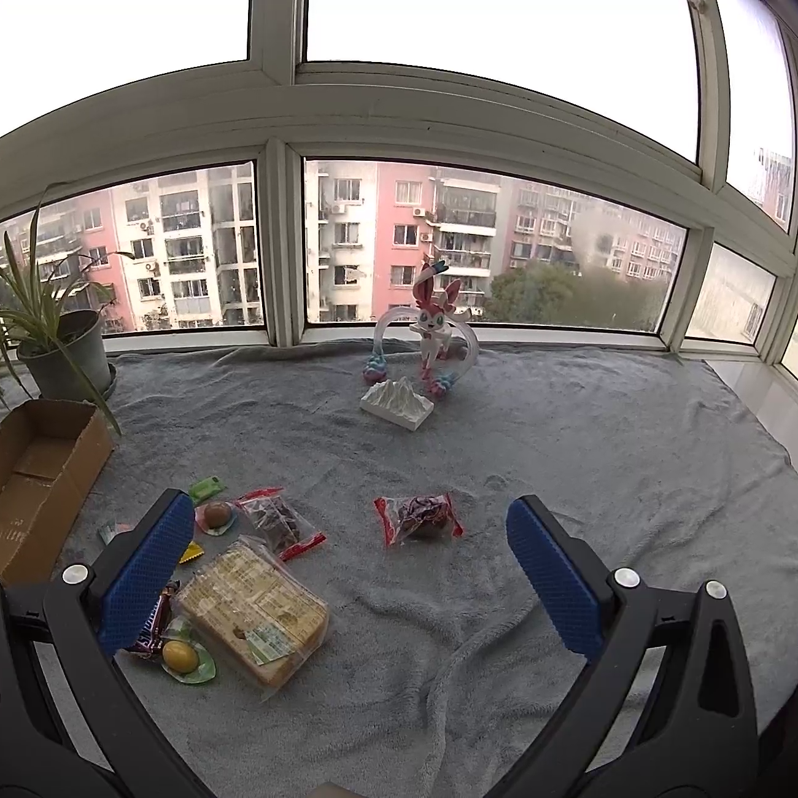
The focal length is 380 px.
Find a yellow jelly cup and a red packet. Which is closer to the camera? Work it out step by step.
Yellow jelly cup: at (180, 656), depth ≈ 21.5 cm
Red packet: at (419, 518), depth ≈ 32.3 cm
Compare the depths: 21.5 < 32.3
Answer: yellow jelly cup
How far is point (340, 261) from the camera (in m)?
0.582
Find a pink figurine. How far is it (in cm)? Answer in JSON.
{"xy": [428, 342], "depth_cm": 54.4}
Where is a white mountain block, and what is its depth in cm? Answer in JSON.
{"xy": [397, 404], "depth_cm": 47.6}
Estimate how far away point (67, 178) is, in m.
0.393
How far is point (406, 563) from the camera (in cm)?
31.3
